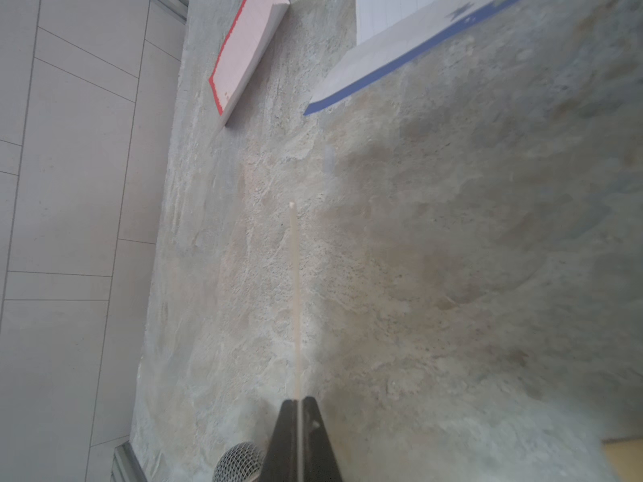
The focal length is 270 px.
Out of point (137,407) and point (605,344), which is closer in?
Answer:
point (605,344)
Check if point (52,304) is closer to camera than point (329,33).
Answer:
no
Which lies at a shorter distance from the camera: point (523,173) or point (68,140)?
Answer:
point (523,173)
